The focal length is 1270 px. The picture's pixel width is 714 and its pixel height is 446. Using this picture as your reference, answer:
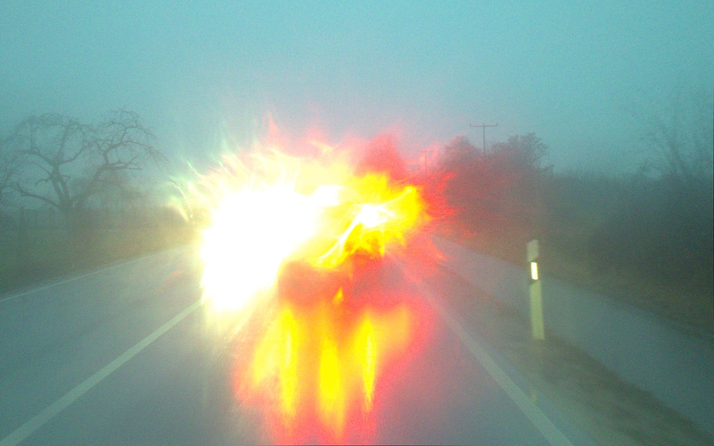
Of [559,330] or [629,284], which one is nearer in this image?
[559,330]

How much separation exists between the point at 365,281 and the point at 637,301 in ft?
15.3

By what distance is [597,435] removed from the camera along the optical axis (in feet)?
27.7

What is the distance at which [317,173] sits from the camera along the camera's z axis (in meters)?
20.5

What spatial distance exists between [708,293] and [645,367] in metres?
8.55

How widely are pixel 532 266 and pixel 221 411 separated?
5852mm

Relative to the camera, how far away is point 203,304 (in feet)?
57.7

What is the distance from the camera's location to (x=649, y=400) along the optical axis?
1044 cm

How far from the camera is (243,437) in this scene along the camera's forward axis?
813cm

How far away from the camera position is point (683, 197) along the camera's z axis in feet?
78.1

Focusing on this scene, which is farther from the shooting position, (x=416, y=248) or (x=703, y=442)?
(x=416, y=248)

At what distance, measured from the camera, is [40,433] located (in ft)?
27.3

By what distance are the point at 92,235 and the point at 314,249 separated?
2770 centimetres

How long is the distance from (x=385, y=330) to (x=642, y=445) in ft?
40.3

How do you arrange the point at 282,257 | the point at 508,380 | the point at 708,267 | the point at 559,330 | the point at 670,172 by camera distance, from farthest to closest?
the point at 670,172, the point at 708,267, the point at 282,257, the point at 559,330, the point at 508,380

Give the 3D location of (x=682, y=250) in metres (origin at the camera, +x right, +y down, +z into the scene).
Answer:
(5.85, 0.56, 22.70)

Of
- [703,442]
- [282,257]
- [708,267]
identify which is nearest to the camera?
[703,442]

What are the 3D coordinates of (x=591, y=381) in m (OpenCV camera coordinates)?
(2.13, 1.46, 11.46)

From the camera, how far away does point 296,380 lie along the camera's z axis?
20283 mm

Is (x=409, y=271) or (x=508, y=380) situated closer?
(x=508, y=380)

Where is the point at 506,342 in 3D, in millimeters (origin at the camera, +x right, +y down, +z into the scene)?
(1651, 1339, 13838)

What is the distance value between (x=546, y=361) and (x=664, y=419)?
310cm

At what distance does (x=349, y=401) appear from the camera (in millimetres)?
20222
